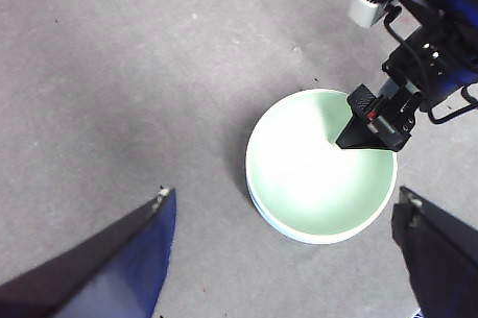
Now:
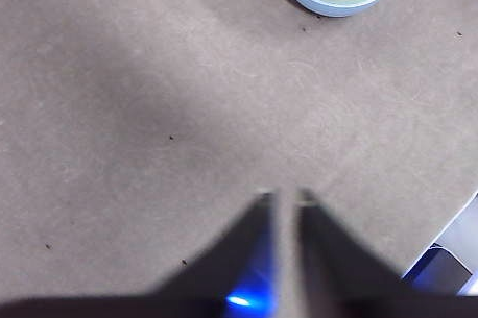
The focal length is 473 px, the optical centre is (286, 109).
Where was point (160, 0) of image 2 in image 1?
[165, 51]
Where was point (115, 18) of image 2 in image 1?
[119, 64]
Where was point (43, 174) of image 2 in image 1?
[29, 214]
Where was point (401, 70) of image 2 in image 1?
hidden
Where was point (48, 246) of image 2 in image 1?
hidden
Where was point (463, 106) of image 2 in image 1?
[451, 179]
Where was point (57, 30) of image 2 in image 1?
[61, 72]
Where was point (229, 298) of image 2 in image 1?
on the gripper
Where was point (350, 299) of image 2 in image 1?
on the gripper
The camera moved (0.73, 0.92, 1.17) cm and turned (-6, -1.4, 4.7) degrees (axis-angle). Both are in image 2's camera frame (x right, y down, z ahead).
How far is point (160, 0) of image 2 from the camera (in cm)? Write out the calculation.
Match in image 1: (165, 51)
Lens distortion: small
Corrected for the turn = (165, 51) rotated by (6, 1.4, -4.7) degrees = (169, 10)
Shift in y = 10 − 0 = 10 px
Pixels from centre = 10 − 109 = -99 px
Depth = (focal length × move down − pixels from centre × move ahead) / shift = (473 × 0.92 − (-99) × 1.17) / 10 = (435.16 − (-115.83)) / 10 = 550.99 / 10 = 55.1 cm
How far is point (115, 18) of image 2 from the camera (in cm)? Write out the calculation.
Match in image 1: (119, 64)
Lens distortion: small
Corrected for the turn = (119, 64) rotated by (6, 1.4, -4.7) degrees = (124, 28)
Shift in y = 28 − 18 = 10 px
Pixels from centre = 28 − 109 = -81 px
Depth = (focal length × move down − pixels from centre × move ahead) / shift = (473 × 0.92 − (-81) × 1.17) / 10 = (435.16 − (-94.77)) / 10 = 529.93 / 10 = 53.0 cm
